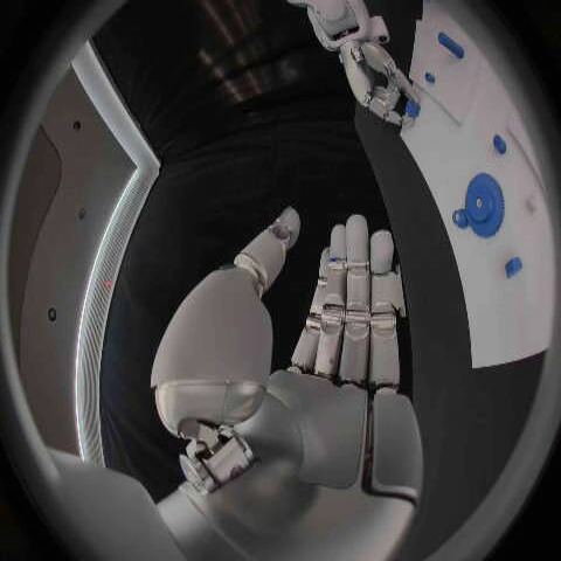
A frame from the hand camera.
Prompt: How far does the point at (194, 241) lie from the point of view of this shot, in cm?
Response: 79.8 centimetres

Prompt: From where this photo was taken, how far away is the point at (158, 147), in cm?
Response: 100.5 centimetres

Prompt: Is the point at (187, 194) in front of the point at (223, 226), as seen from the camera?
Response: No

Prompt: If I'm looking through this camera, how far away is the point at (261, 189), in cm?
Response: 85.8 centimetres

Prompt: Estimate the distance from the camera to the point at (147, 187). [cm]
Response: 101.6 centimetres

